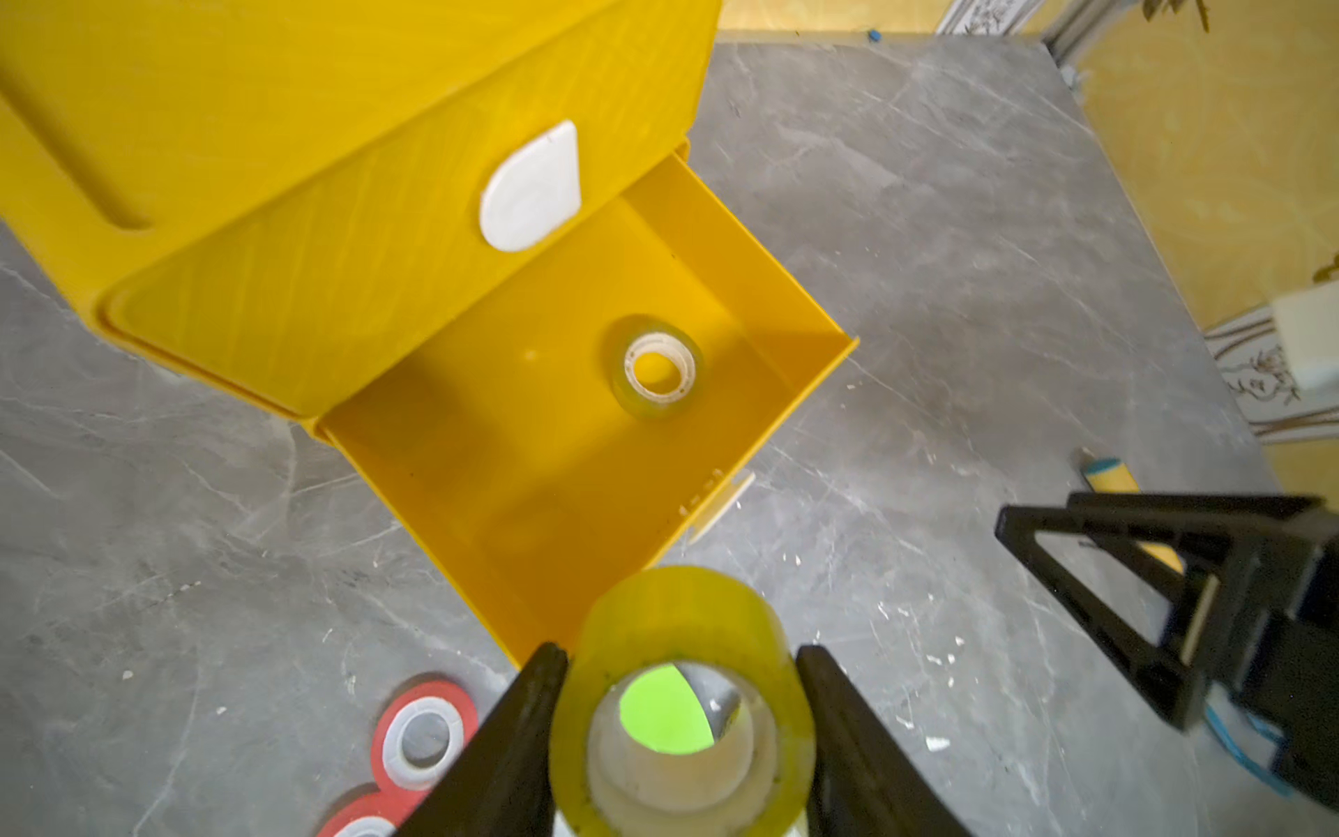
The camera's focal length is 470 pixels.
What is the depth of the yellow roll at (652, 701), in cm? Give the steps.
Physical size: about 4.0 cm
Edge pixels: (558, 701), (806, 701)
Apparent size = 806 - 558 = 248 px
Depth = focal length * physical size / apparent size = 470 * 4.0 / 248 = 7.6 cm
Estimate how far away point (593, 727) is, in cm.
7.6
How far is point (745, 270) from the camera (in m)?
0.24
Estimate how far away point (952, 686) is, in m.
0.31
